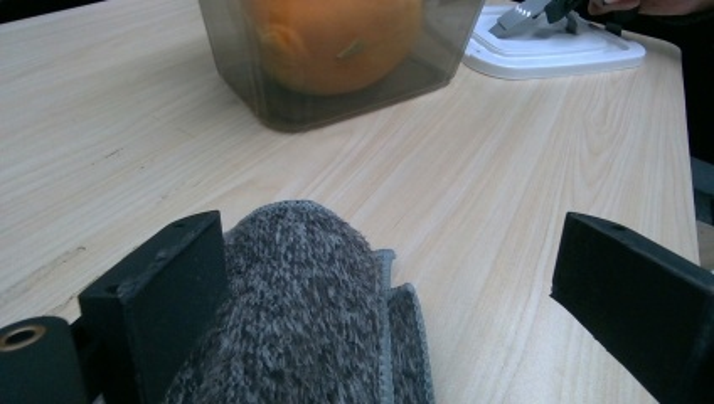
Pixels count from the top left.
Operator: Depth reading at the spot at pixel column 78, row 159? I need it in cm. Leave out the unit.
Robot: 23.4
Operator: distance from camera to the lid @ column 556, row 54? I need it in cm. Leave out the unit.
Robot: 38.8
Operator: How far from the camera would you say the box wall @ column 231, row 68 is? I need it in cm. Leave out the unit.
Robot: 27.8
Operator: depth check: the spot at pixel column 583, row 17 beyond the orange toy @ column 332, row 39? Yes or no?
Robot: Yes.
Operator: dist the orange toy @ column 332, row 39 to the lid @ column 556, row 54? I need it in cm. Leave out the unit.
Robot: 28.1
